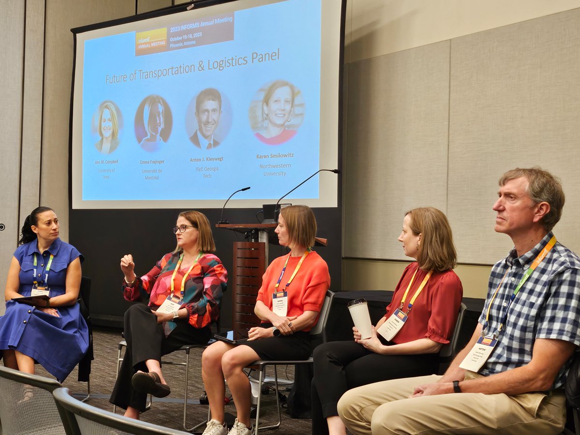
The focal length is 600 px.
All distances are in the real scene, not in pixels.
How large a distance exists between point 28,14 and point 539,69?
17.7ft

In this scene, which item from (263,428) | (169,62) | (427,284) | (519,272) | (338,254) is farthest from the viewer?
(169,62)

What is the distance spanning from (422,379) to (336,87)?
3.23m

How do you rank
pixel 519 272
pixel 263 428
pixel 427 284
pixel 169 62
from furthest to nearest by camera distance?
1. pixel 169 62
2. pixel 263 428
3. pixel 427 284
4. pixel 519 272

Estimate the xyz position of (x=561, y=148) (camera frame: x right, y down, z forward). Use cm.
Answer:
(187, -48, 411)

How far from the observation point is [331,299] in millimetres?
2912

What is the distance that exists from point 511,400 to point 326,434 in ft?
2.84

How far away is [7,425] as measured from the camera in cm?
130

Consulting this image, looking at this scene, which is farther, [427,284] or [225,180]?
[225,180]

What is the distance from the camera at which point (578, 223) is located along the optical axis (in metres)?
4.01

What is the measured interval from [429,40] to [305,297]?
288 centimetres

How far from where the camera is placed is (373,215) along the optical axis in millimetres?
5180

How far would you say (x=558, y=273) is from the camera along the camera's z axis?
1789 millimetres

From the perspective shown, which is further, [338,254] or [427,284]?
[338,254]

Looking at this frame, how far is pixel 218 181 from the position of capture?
5.62m

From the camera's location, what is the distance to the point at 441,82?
4773 millimetres

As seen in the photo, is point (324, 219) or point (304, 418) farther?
point (324, 219)

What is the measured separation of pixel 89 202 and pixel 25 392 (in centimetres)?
566

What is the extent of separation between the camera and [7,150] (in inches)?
256

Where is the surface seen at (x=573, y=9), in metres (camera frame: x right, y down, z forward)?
(1.93, -1.41, 4.05)

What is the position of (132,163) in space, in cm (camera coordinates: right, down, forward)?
(-164, -56, 619)

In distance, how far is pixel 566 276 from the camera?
1.77 meters

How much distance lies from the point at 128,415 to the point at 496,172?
3.06 metres
